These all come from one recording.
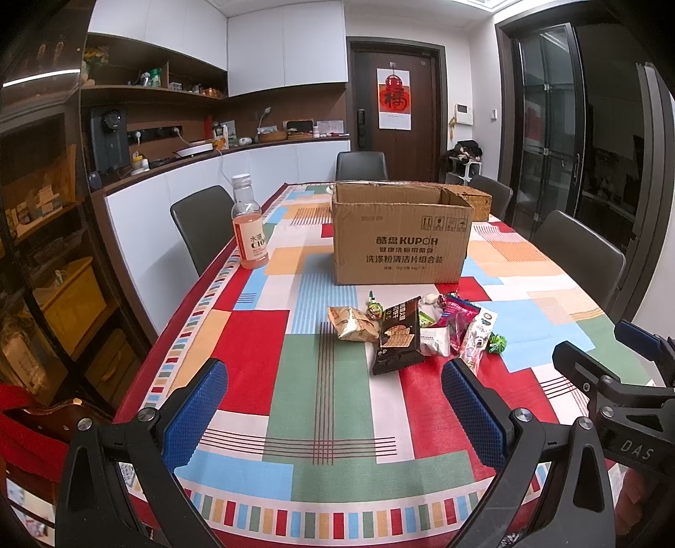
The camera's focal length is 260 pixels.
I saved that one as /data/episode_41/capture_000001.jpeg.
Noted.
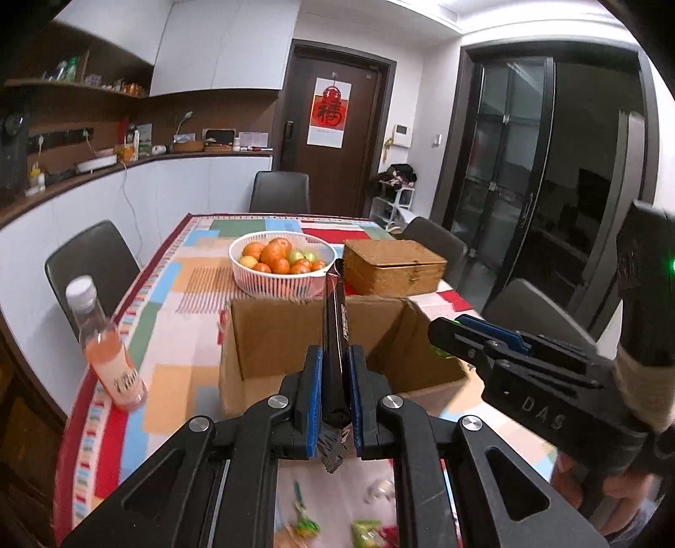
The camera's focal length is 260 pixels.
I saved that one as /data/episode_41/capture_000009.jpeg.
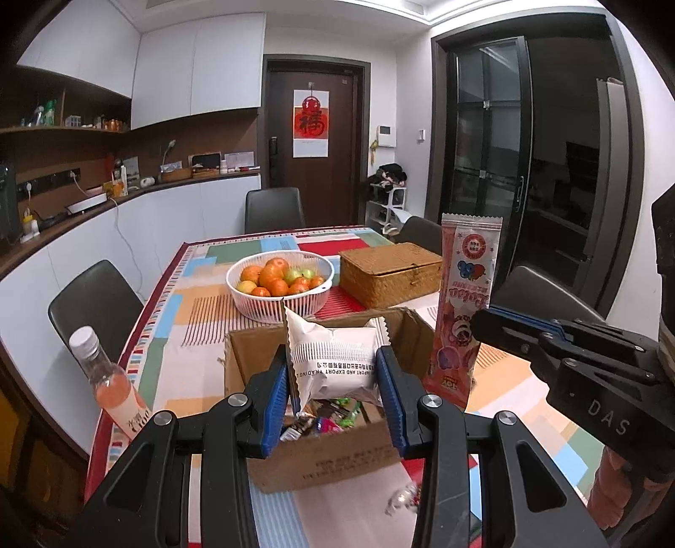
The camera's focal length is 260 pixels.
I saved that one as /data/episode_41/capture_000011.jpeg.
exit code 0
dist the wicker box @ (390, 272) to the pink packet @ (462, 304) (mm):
425
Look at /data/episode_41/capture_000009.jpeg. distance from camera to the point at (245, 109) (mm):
1639
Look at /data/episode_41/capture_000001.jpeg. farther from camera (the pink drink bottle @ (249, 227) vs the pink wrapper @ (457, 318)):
pink drink bottle
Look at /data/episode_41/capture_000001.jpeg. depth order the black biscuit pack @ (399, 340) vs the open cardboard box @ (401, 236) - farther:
open cardboard box
